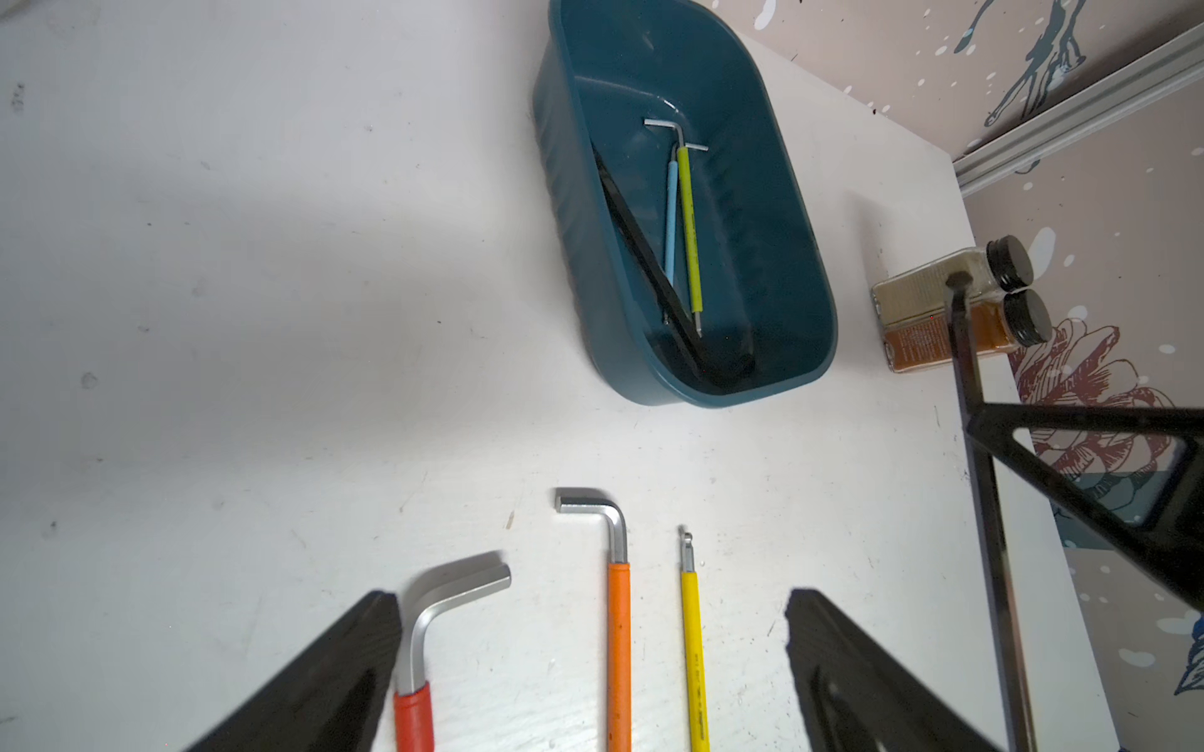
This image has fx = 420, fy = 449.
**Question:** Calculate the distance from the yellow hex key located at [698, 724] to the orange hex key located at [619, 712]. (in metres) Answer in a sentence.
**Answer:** In the real scene, the yellow hex key located at [698, 724] and the orange hex key located at [619, 712] are separated by 0.053 metres, point to point.

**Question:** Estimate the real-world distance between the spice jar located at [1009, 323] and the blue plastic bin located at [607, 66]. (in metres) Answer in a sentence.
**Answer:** Taking depth into account, the spice jar located at [1009, 323] and the blue plastic bin located at [607, 66] are 0.363 metres apart.

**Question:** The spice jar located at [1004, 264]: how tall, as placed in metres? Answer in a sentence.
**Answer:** The spice jar located at [1004, 264] rises 0.106 metres from the table.

